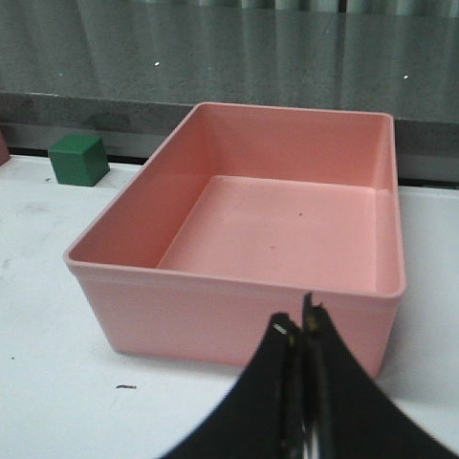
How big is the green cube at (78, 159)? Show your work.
True size ≈ 7.0 cm
Endpoints: (71, 135), (86, 185)
Apparent size = √((86 - 71)² + (185 - 135)²) = 52 px
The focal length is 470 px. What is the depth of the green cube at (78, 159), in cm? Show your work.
Distance from the camera = focal length · true size / apparent size = 470 · 7.0 / 52 = 63.3 cm
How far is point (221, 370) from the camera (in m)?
0.376
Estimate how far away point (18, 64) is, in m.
0.724
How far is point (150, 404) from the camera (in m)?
0.352
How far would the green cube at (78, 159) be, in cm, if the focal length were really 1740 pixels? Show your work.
Distance from the camera = focal length · true size / apparent size = 1740 · 7.0 / 52 = 234.2 cm
